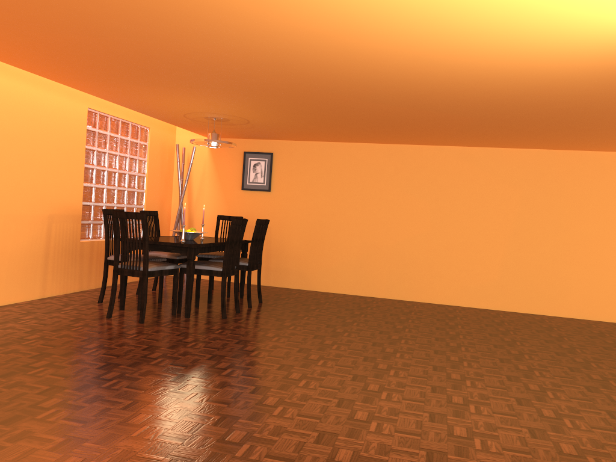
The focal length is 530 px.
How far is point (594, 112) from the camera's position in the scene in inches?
146

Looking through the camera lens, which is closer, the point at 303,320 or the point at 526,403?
the point at 526,403

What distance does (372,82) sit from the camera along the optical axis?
3316mm

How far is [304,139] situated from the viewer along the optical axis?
6057 mm

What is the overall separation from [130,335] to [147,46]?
1809 millimetres

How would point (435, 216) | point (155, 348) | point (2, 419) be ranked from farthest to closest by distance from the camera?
point (435, 216), point (155, 348), point (2, 419)

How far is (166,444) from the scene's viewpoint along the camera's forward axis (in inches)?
76.1

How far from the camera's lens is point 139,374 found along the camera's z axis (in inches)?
107

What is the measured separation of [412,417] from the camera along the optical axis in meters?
2.37

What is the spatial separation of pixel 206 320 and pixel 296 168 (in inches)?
102

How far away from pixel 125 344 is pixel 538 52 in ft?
9.16

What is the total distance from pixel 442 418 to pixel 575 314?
3.76 m

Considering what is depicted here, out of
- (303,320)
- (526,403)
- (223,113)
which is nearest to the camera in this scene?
(526,403)

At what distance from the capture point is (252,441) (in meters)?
2.01

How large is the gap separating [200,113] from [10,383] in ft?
9.78

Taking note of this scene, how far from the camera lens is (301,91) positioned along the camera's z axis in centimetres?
369

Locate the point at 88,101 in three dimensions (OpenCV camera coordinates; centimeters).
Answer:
(-203, -119, 494)

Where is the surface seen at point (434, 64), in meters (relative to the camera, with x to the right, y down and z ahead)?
(0.68, -0.89, 2.85)

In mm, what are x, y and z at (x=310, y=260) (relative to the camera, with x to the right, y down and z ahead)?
(24, 336, 6151)

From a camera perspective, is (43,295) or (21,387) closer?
(21,387)

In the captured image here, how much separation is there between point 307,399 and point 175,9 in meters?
1.85

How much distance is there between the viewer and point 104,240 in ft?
17.5

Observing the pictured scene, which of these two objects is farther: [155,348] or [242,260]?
[242,260]
